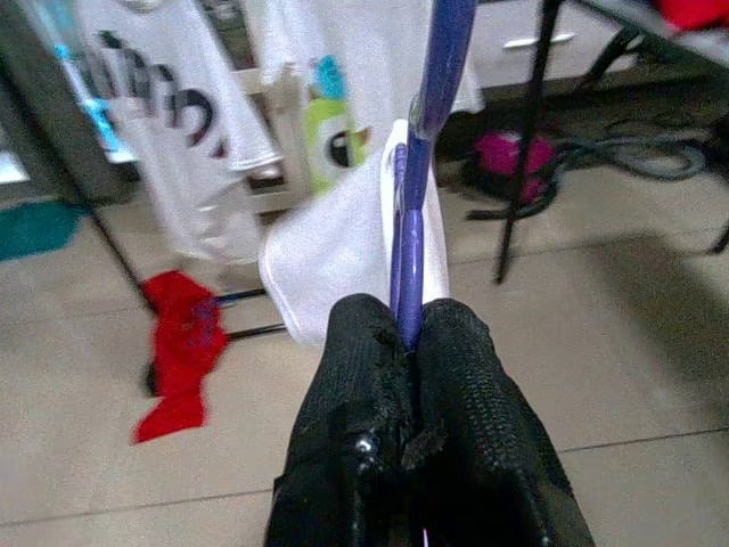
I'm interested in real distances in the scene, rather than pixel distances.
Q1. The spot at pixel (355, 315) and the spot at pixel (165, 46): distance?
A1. About 70 centimetres

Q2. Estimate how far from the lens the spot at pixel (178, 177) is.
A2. About 81 centimetres

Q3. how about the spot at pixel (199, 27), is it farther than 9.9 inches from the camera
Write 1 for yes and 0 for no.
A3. 1

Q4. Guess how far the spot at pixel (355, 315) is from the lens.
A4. About 8 centimetres

